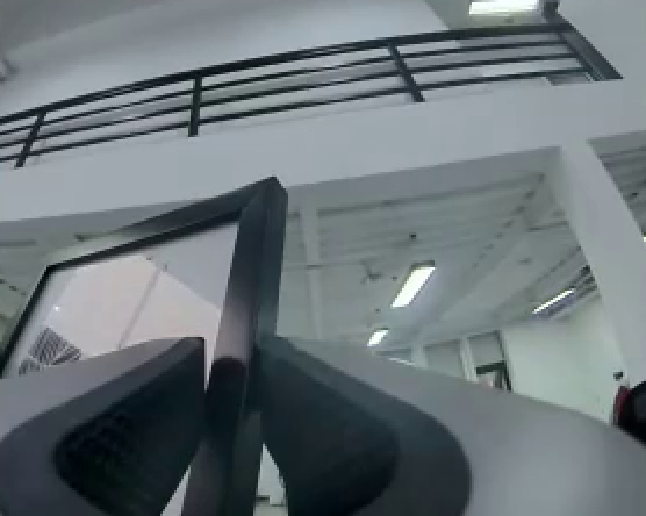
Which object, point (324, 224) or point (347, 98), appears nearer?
point (347, 98)

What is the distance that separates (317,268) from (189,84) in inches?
71.75

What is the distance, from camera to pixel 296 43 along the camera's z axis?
2.649m

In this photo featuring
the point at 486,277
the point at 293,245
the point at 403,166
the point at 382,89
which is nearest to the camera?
the point at 403,166

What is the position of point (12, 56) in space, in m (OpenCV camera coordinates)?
(-3.547, -2.170, 2.563)

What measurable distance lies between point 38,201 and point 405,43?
2907 mm

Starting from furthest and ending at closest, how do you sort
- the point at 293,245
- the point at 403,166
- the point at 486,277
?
the point at 486,277, the point at 293,245, the point at 403,166

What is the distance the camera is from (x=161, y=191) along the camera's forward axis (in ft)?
5.742

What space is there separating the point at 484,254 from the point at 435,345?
3.742 meters

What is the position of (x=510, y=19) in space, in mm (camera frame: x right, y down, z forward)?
(3035, -3300, 4411)

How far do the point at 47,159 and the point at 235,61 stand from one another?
1.782 m

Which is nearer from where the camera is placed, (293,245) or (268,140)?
(268,140)

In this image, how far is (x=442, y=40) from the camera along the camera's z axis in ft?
8.068

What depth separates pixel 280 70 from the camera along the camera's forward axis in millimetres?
2385

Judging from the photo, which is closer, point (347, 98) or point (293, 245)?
point (347, 98)

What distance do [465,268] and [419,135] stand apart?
8.740ft

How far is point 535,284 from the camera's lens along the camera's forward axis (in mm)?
5500

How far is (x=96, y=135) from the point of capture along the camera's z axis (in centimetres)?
215.9

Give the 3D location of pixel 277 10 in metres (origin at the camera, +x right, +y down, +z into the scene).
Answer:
(-0.346, -2.403, 2.874)

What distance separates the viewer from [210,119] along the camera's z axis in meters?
2.161

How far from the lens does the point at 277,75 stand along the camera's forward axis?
230.9 centimetres

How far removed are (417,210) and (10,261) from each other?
150.49 inches

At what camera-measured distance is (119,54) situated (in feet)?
8.738
